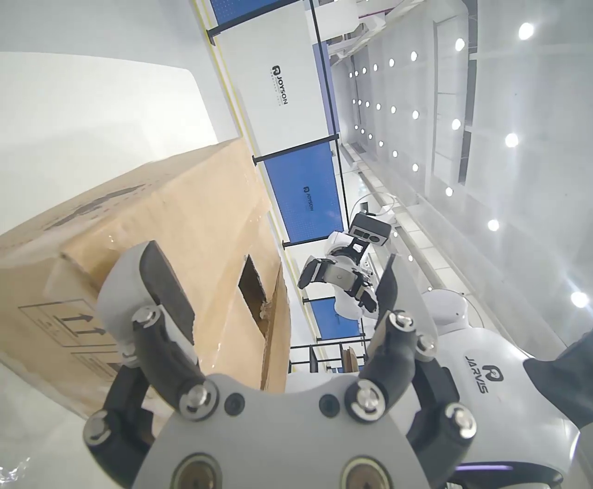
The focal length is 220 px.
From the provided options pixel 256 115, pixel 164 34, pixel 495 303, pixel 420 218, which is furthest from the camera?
pixel 420 218

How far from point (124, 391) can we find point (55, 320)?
0.071 meters

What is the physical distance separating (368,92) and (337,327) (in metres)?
6.147

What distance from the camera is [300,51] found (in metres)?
2.280

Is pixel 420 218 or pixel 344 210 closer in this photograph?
pixel 344 210

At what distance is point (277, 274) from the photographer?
394mm

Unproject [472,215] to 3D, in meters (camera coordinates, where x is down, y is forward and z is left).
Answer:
(-0.661, 4.271, -3.787)

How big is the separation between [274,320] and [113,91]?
0.408 metres

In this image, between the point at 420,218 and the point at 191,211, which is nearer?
the point at 191,211

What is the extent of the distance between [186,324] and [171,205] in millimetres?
83

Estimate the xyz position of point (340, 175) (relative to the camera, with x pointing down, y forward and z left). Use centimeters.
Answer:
(-102.3, 307.9, -80.2)

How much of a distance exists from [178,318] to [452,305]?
671 millimetres

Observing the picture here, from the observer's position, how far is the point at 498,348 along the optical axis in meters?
0.418

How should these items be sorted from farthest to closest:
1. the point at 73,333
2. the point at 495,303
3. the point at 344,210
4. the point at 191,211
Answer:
the point at 495,303 → the point at 344,210 → the point at 191,211 → the point at 73,333

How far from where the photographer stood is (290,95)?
252.7cm

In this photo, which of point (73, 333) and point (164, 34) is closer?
point (73, 333)

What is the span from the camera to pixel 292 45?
2257 millimetres

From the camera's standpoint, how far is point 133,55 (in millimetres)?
1163

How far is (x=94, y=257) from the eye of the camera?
8.9 cm

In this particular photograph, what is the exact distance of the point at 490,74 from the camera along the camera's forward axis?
324.4cm

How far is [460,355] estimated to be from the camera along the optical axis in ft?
1.372

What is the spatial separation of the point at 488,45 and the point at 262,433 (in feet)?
18.357

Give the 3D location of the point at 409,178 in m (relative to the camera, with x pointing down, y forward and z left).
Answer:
(-1.894, 5.927, -3.444)
